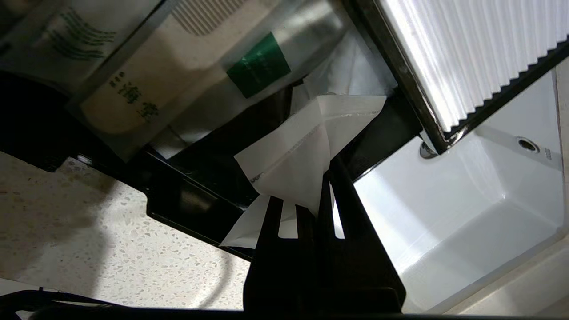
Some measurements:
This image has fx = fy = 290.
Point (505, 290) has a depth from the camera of 21.8 inches.
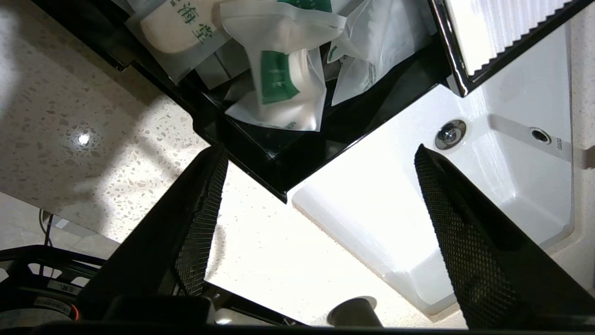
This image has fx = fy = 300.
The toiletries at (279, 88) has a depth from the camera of 7.2 inches.
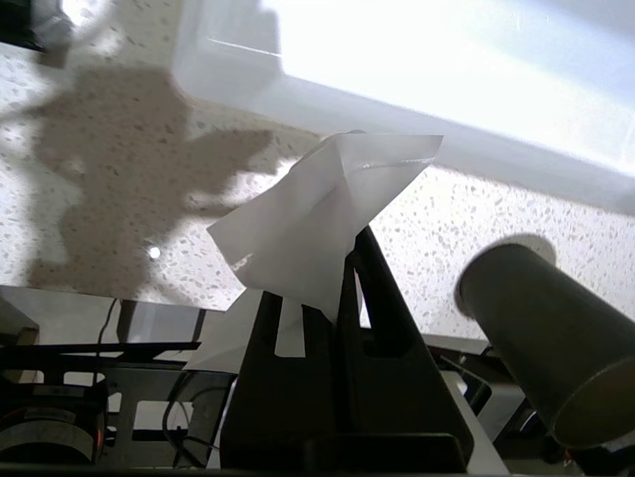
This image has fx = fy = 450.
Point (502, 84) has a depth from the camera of 16.5 inches.
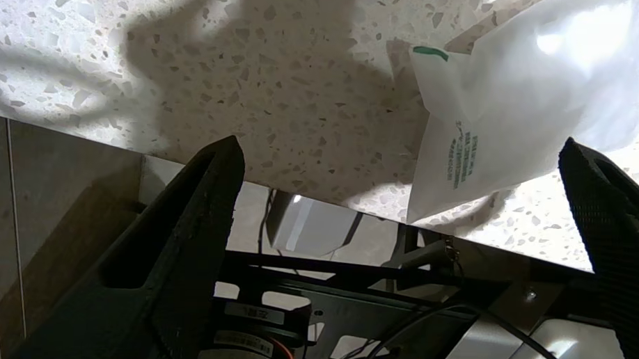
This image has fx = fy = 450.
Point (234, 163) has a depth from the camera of 4.9 inches.
